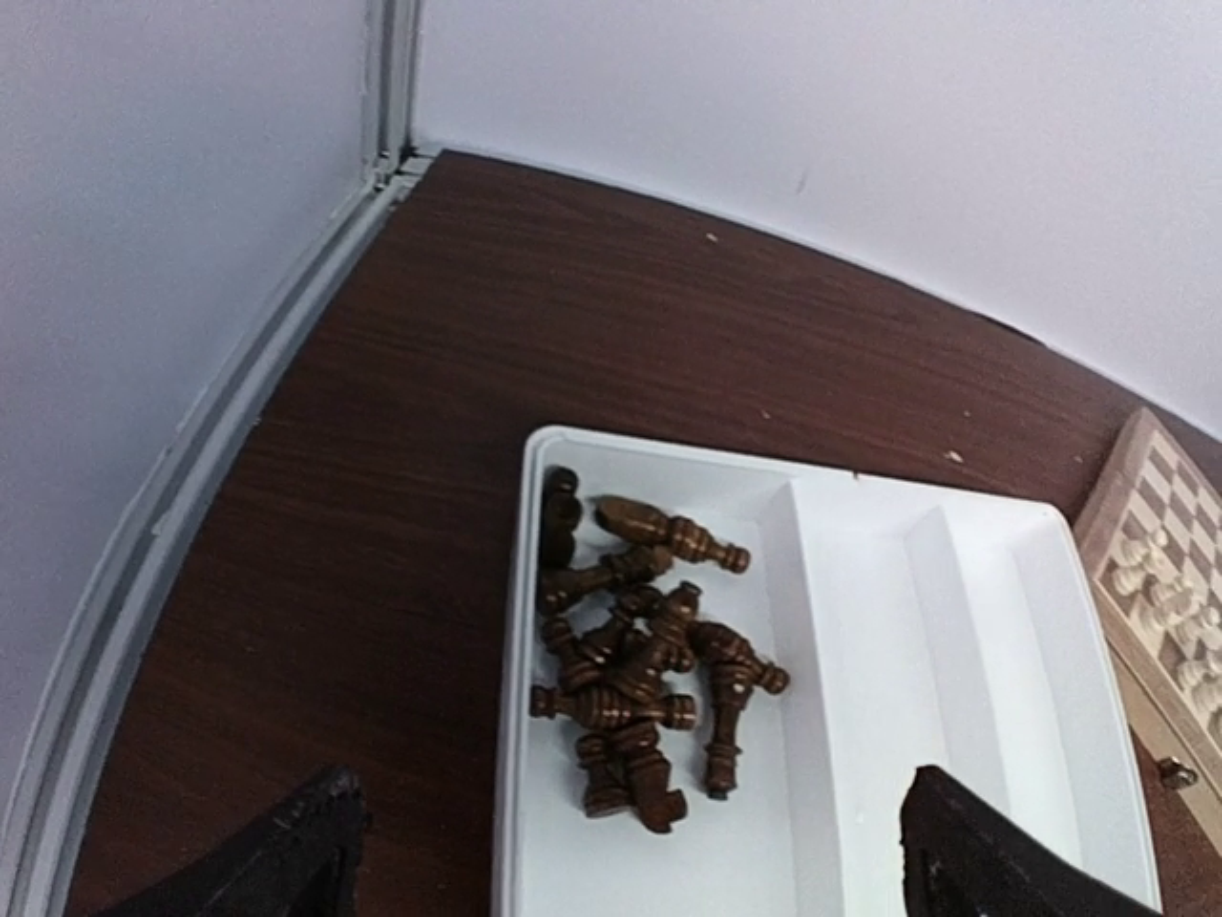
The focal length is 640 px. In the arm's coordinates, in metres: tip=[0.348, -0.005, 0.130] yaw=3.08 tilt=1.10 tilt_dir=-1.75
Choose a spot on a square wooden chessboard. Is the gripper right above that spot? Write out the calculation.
Square wooden chessboard: pixel (1165, 619)
Spot straight below the gripper: (550, 853)
Error right in the image ~ 0.323 m
Error up in the image ~ 0.087 m
Image right, in the arm's axes = (cos(yaw), sin(yaw)) = (cos(3.08), sin(3.08)) = (-0.998, 0.062)
Image up, in the arm's axes = (-sin(yaw), cos(yaw)) = (-0.062, -0.998)
Move = error right * image right + error up * image up = 0.323 * (-0.998, 0.062) + 0.087 * (-0.062, -0.998) = (-0.328, -0.067) m
New position = tip + move = (0.348, -0.005) + (-0.328, -0.067) = (0.020, -0.072) m
Distance to move = sqrt((-0.328)**2 + (-0.067)**2) = 0.335 m
Lined up (within 0.02 m)? 0.335 >= 0.02, so no
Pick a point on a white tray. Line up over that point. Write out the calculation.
White tray: pixel (927, 612)
Spot straight below the gripper: (550, 853)
Error right in the image ~ 0.164 m
Error up in the image ~ 0.101 m
Image right, in the arm's axes = (cos(yaw), sin(yaw)) = (cos(3.08), sin(3.08)) = (-0.998, 0.062)
Image up, in the arm's axes = (-sin(yaw), cos(yaw)) = (-0.062, -0.998)
Move = error right * image right + error up * image up = 0.164 * (-0.998, 0.062) + 0.101 * (-0.062, -0.998) = (-0.170, -0.091) m
New position = tip + move = (0.348, -0.005) + (-0.170, -0.091) = (0.178, -0.096) m
Distance to move = sqrt((-0.170)**2 + (-0.091)**2) = 0.193 m
Lined up before moving (within 0.02 m)? 0.193 >= 0.02, so no
